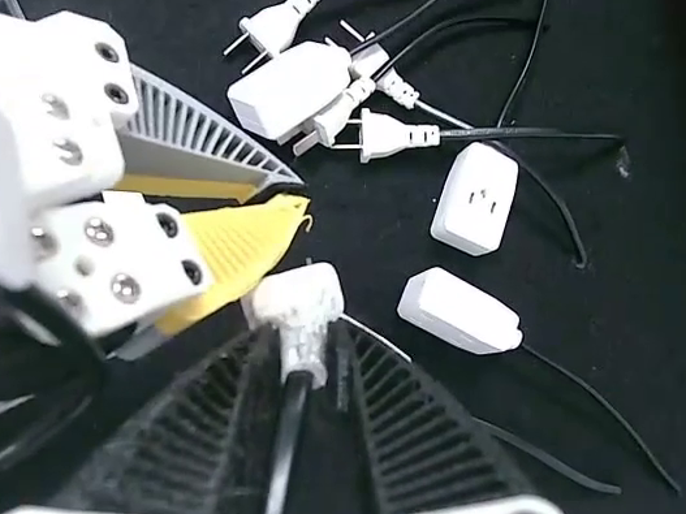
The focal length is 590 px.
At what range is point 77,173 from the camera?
0.11 m

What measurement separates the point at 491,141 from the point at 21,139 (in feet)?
0.75

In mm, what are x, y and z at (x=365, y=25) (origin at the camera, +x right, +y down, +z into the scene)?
(11, -116, 296)

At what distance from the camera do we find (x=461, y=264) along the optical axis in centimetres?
29.2

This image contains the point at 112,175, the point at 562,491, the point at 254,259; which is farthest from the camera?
the point at 562,491

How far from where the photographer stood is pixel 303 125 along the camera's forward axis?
26.6 cm

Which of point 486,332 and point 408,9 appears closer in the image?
point 486,332

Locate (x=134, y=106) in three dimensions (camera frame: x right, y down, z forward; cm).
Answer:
(-4.6, -3.3, 13.1)

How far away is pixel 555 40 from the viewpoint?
327mm

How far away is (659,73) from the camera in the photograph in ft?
1.13

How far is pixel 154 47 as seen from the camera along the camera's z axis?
266mm

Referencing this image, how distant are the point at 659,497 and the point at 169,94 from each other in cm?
30.6

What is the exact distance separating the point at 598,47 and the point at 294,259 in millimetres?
215

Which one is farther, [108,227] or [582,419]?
[582,419]

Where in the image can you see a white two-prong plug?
[294,301]

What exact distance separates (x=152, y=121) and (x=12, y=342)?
6.3 centimetres

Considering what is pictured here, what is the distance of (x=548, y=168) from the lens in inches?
12.36

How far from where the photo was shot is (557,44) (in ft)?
1.07
